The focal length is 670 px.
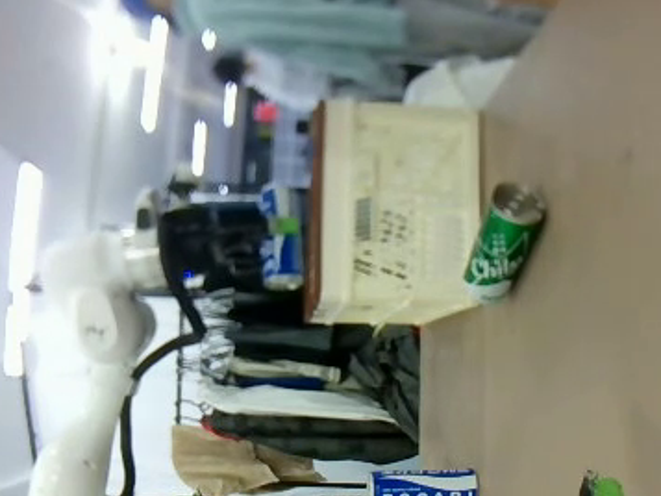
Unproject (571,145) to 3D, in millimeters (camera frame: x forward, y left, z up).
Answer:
(557, -208, 91)

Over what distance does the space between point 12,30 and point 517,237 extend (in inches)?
122.98

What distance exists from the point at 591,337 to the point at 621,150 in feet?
0.483

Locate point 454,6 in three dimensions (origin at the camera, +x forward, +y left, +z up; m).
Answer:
(1.774, -0.335, 0.674)

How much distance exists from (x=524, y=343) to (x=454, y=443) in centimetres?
31.3

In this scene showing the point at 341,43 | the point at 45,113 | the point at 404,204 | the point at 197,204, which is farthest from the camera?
the point at 45,113

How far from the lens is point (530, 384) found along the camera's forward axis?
0.629 metres

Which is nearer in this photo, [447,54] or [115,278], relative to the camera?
[115,278]

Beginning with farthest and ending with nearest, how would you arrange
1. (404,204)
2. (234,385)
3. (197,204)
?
(234,385)
(197,204)
(404,204)

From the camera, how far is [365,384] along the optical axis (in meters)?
2.014

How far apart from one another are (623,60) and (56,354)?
240.4cm

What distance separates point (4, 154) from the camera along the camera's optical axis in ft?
9.788

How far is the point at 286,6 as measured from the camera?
173.0 centimetres

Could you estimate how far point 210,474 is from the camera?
2.090 meters

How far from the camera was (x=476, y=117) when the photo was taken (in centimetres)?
83.4

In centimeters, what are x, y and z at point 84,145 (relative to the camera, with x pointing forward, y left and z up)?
(382.0, 146.5, 62.0)

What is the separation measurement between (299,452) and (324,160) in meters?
1.452

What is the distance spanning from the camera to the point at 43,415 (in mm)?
2448

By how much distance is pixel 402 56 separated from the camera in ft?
6.123

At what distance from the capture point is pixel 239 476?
2.086 meters

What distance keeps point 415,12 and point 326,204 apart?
1138 mm

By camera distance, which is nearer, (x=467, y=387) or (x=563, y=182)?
(x=563, y=182)

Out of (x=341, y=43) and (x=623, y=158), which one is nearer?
(x=623, y=158)
